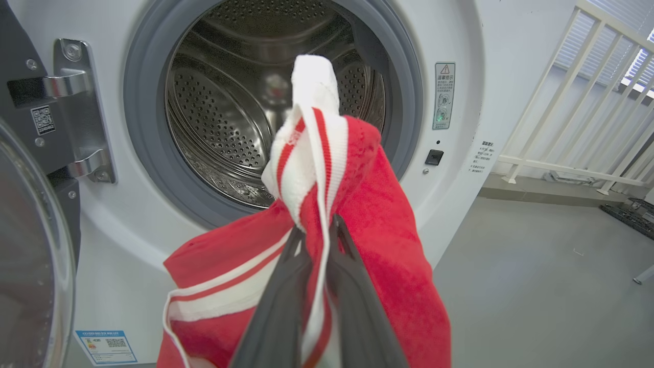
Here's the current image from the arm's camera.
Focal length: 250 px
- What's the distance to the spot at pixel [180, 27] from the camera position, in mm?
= 206
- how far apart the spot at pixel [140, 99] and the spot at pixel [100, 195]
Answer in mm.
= 122
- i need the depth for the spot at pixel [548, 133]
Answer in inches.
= 49.6
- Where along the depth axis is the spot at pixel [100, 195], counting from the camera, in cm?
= 26.2
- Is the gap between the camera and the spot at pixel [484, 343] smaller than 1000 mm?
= Yes.
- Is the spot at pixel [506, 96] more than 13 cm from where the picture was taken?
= Yes.
